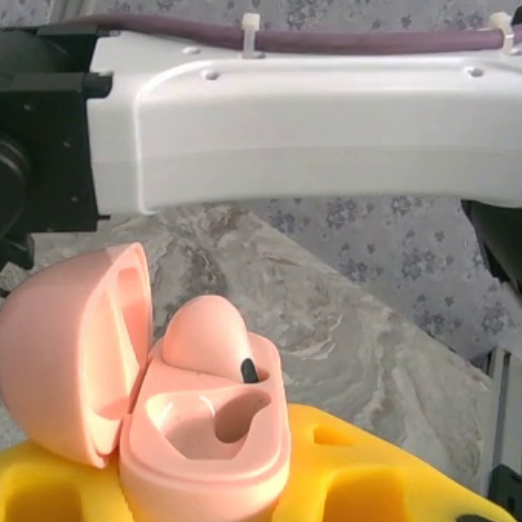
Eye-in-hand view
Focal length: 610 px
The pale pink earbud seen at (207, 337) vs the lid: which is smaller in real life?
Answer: pale pink earbud
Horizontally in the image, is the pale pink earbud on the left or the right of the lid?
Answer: right
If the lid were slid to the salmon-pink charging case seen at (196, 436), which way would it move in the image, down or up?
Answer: down
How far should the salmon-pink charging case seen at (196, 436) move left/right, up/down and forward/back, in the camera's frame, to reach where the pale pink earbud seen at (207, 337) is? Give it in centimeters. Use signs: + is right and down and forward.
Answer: [0.2, -1.1, 1.0]
